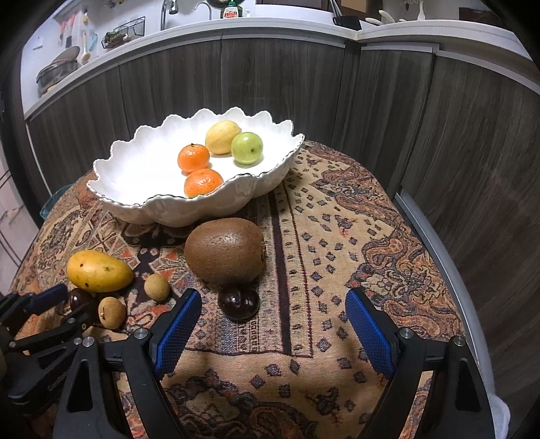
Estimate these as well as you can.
For the yellow mango, the stationary target, which direction must the brown fruit located at (223,252) be moved horizontally in the image?
left
Is the brown fruit located at (223,252) narrower than a width of 130 mm?
yes
Would carrying the brown fruit located at (223,252) to the green apple move it farther from the camera or closer to the camera?
farther
In the picture, is the green apple further left or further right than the yellow mango?
right
On screen, is the white scalloped bowl located at (139,183) positioned down or up compared with the yellow mango?
up
If the white scalloped bowl located at (139,183) were picked up and set down at the brown fruit located at (223,252), which way would it have moved across the image: left or right?
right
If the white scalloped bowl located at (139,183) stays put, does the brown fruit located at (223,252) need a nudge closer to the camera or farther from the camera to meet it?
farther
